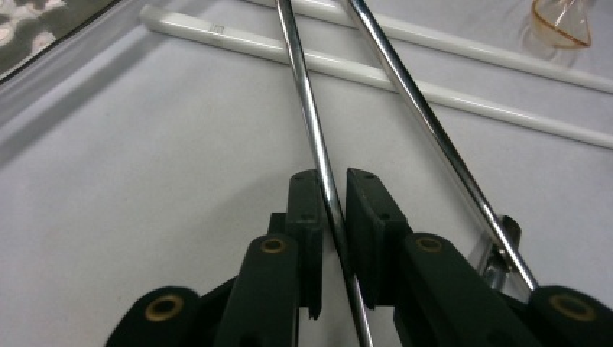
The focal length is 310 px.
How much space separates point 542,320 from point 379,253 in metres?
0.031

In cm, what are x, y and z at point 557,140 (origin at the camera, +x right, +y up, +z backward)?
(10.4, 1.4, -12.9)

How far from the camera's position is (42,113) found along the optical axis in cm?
11.5

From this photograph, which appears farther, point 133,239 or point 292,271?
point 133,239

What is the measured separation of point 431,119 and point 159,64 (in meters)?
0.109

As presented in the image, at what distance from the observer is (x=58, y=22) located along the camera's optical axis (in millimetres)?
113

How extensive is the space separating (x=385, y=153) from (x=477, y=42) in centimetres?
6.7

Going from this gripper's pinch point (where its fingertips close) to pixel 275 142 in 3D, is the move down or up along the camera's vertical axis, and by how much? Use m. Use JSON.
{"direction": "up", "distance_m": 0.019}

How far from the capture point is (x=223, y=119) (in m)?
0.119

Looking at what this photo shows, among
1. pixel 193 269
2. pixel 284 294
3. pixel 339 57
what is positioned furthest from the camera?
pixel 339 57

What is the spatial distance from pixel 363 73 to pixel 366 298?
3.41 inches

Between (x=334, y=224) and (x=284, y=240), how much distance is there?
1.12 inches

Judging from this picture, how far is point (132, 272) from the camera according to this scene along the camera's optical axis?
0.104 m

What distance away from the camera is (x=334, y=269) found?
0.305ft

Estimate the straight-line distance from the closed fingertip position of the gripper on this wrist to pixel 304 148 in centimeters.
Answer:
2.1

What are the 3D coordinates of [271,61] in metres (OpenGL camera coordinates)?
(-0.014, 0.046, -0.127)

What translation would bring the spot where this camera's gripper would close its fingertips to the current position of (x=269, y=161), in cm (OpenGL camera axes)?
(-2.3, 1.2, -0.3)

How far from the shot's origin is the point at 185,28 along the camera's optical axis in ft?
0.407

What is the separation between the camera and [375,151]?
0.121 metres

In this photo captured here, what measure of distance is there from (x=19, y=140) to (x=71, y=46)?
0.040 meters

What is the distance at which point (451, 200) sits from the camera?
11.8 cm

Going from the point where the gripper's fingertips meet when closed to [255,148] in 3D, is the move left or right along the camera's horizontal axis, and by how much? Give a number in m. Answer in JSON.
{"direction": "left", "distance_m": 0.029}

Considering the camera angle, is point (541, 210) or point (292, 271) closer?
point (292, 271)

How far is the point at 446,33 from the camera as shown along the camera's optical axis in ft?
0.440

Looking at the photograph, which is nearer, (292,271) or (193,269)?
(292,271)

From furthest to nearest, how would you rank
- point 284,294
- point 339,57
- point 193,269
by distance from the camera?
point 339,57
point 193,269
point 284,294

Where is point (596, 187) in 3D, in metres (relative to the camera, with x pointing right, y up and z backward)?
(0.116, -0.005, -0.125)
